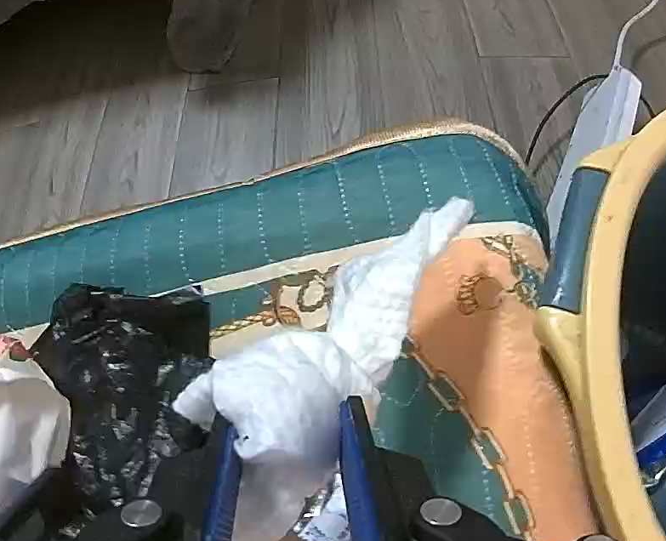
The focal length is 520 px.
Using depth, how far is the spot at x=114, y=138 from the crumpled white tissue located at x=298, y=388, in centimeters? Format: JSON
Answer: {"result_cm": 58.9}
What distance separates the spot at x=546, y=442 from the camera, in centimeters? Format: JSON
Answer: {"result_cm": 18.5}
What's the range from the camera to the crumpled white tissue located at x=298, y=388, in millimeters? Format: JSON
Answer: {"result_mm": 111}
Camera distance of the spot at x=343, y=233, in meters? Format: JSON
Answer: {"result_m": 0.227}
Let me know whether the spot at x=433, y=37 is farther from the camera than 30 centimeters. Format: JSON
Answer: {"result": true}
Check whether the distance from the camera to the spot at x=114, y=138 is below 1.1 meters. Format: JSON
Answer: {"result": true}
